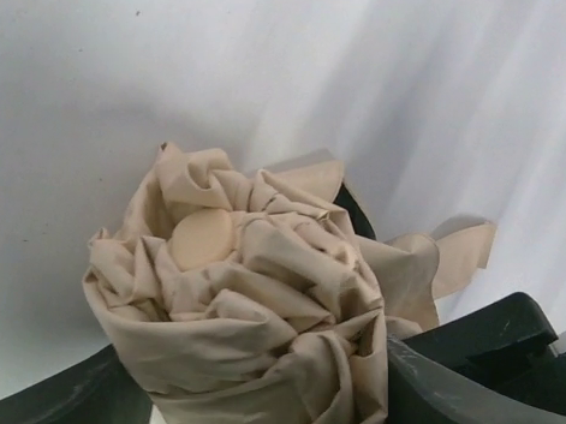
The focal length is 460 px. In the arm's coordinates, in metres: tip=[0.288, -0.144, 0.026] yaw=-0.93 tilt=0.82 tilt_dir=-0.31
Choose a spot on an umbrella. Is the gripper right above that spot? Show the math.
Umbrella: at (238, 296)
Spot straight below the gripper: (205, 305)
Error right in the image ≈ -0.025 m (measured in the arm's xy plane; from this camera angle, the point appears right of the landing spot)
Error up in the image ≈ 0.033 m
Image right, in the arm's axes = (cos(yaw), sin(yaw)) = (cos(-0.93), sin(-0.93)) = (0.598, -0.802)
Image up, in the arm's axes = (-sin(yaw), cos(yaw)) = (0.802, 0.598)
Move = error right * image right + error up * image up = -0.025 * (0.598, -0.802) + 0.033 * (0.802, 0.598) = (0.012, 0.040) m
Target = tip + move = (0.288, -0.144) + (0.012, 0.040) = (0.300, -0.104) m
Distance to move = sqrt(0.012^2 + 0.040^2) = 0.042 m
Lined up (within 0.02 m)? 0.042 >= 0.02, so no
